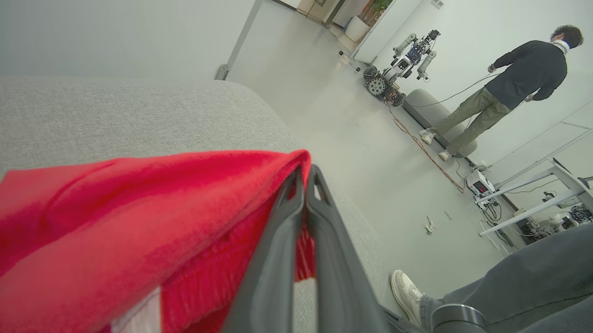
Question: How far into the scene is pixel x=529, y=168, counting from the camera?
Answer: around 2461 millimetres

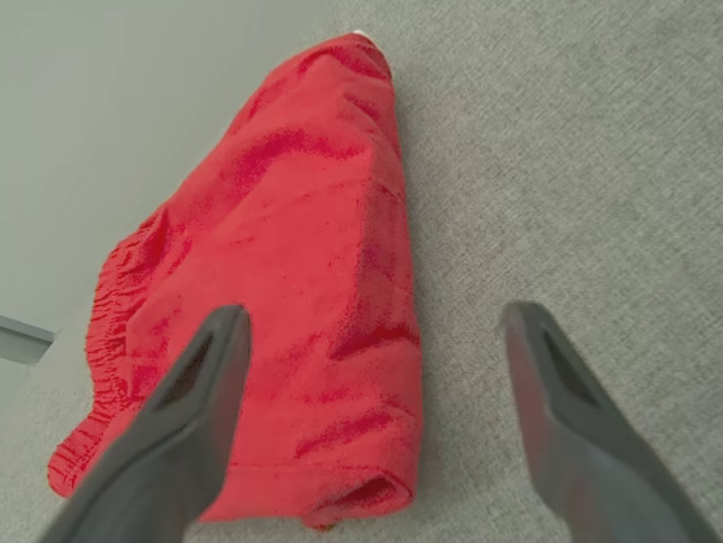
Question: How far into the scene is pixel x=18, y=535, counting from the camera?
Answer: around 333 millimetres

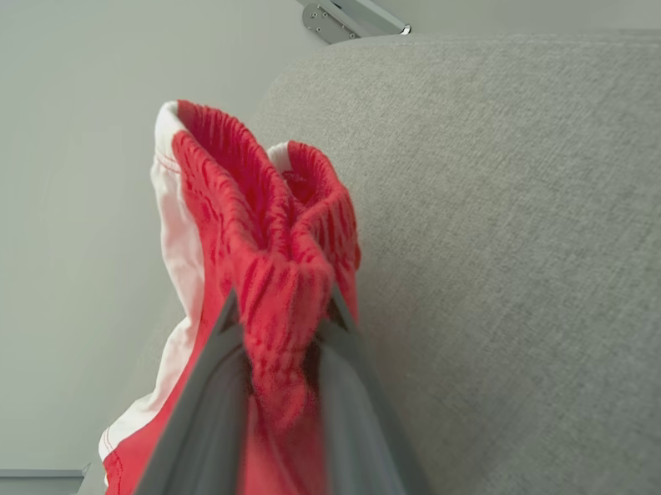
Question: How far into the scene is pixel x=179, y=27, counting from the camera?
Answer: around 496 millimetres

